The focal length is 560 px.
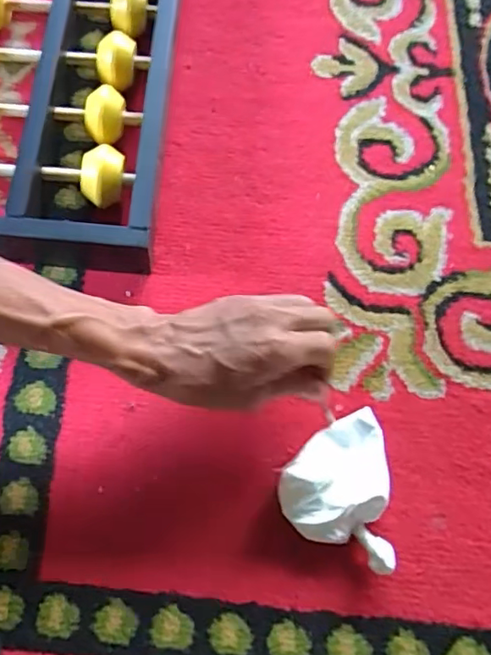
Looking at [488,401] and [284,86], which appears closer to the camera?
[488,401]

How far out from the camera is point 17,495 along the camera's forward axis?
38.7 cm

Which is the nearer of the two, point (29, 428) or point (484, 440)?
point (29, 428)

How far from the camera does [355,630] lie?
0.397 meters

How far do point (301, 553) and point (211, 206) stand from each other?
26.7 centimetres

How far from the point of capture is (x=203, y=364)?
0.345 metres

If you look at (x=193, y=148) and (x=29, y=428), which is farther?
(x=193, y=148)

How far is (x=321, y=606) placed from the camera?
39.7 cm

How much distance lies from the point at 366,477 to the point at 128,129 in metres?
0.321

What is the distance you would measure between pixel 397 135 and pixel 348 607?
0.370 m

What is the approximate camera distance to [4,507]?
1.261ft

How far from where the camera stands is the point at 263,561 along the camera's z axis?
1.305 feet

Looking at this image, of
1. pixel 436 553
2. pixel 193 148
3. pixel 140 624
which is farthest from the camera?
pixel 193 148

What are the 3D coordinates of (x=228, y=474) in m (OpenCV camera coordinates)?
(-0.016, 0.100, 0.407)

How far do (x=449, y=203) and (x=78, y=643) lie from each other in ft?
1.406

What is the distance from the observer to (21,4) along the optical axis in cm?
47.5

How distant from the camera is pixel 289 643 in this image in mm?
389

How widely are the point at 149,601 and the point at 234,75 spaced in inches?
17.04

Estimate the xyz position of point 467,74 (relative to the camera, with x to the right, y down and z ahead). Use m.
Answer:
(0.195, -0.230, 0.529)

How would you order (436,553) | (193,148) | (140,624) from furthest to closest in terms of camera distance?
(193,148)
(436,553)
(140,624)

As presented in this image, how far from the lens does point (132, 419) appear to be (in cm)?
41.2

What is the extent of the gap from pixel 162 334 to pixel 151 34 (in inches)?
11.54

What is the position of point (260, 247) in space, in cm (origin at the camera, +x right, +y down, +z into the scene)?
(0.9, -6.7, 46.4)
